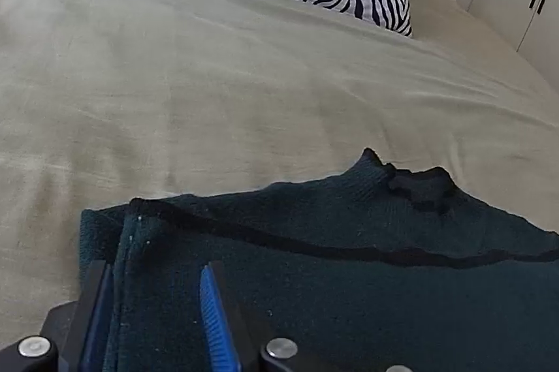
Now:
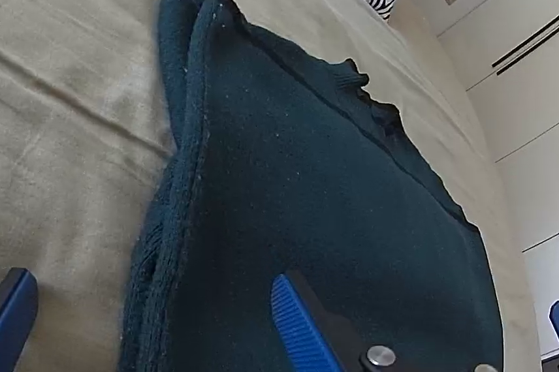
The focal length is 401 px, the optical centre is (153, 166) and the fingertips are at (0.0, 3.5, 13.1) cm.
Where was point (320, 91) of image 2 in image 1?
[325, 239]
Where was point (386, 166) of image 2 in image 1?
[441, 280]
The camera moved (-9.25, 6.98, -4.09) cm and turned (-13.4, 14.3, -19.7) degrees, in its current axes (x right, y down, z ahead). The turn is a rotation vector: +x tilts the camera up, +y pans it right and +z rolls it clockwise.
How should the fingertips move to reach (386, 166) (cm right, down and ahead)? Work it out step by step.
In image 1: (441, 280)
Lens distortion: large, but it mostly cancels out here
Without the rotation = (441, 280) rotated by (13.4, -14.3, 19.7) degrees = (271, 236)
Parallax in x = 271 - 386 = -115 px
Pixels from centre = 271 - 153 = 118 px
Depth = (focal length * move right - pixels from centre * move ahead) / parallax = (401 * (-9.25) - 118 * (-4.09)) / (-115) = (-3709.25 - (-482.62)) / (-115) = -3226.63 / (-115) = 28.1 cm
Right of the camera ≈ 18.6 cm
Down from the camera ≈ -0.1 cm
From the fingertips = (right, down, depth) - fingertips = (18.6, -0.1, 28.1) - (0.0, 3.5, 13.1) = (18.6, -3.6, 15.0) cm
Between the fingers? no
